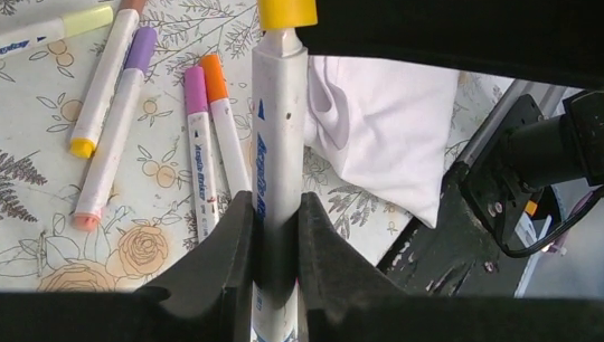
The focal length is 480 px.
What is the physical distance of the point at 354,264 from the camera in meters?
0.09

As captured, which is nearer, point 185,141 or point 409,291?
point 185,141

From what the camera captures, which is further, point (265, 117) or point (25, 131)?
point (25, 131)

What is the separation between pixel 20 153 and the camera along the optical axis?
22.8 cm

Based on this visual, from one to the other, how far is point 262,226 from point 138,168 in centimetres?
16.3

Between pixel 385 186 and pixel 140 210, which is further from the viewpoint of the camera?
pixel 385 186

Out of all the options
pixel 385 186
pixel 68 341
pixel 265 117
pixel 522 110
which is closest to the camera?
pixel 68 341

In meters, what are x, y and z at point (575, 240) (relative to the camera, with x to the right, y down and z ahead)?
(0.304, 0.077, 0.550)

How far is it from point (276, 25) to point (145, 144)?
0.19m

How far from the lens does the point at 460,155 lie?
46.4cm

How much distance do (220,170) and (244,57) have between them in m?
0.09

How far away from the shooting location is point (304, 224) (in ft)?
0.37

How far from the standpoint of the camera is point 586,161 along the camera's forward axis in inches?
16.56

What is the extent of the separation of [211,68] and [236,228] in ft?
0.68

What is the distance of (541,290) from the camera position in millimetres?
480

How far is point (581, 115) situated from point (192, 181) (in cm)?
33.9

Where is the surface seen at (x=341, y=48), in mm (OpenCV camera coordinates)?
(9, -29, 112)

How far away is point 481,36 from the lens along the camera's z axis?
10.4cm

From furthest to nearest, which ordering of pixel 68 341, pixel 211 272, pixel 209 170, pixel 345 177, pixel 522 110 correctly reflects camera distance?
pixel 522 110 → pixel 345 177 → pixel 209 170 → pixel 211 272 → pixel 68 341

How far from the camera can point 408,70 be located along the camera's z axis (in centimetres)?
39.2

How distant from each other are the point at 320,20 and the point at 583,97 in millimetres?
394

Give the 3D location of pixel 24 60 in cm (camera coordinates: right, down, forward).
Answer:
(-14.3, -5.7, 23.8)

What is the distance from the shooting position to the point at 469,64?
10.6cm
